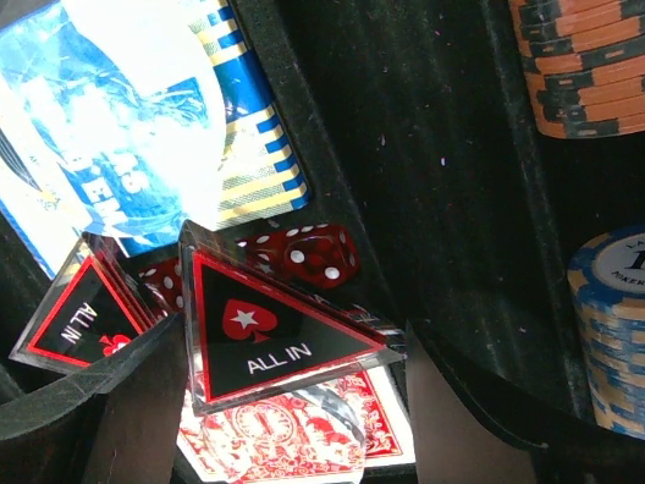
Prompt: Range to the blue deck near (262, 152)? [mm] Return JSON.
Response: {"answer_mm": 129}

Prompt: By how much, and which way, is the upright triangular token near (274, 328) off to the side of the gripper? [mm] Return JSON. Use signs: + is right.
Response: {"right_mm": -5}

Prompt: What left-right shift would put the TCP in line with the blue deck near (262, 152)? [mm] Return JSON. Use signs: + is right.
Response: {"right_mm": -8}

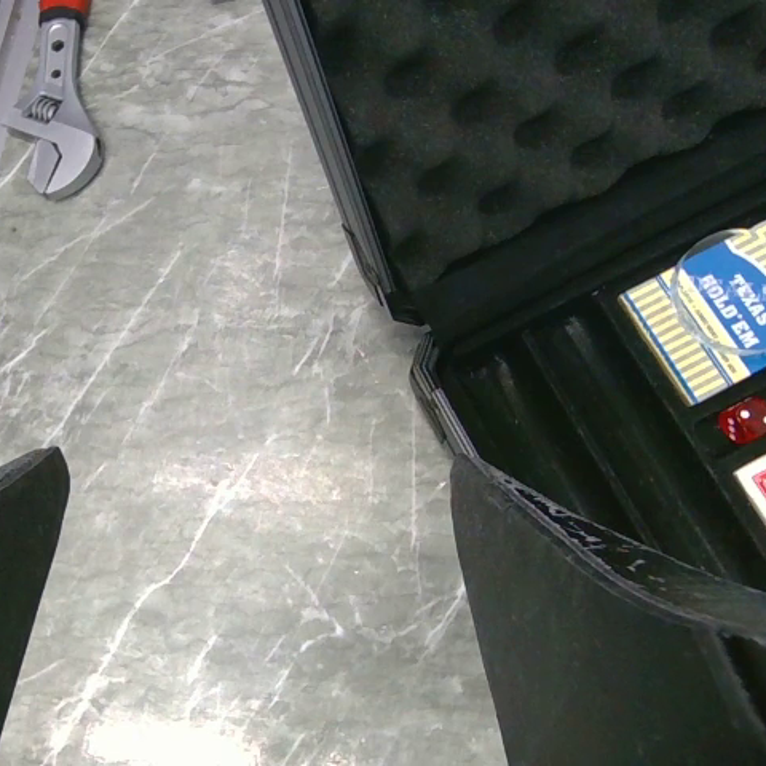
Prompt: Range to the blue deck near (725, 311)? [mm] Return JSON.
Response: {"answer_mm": 338}

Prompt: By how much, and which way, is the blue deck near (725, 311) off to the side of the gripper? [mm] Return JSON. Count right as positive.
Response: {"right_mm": 223}

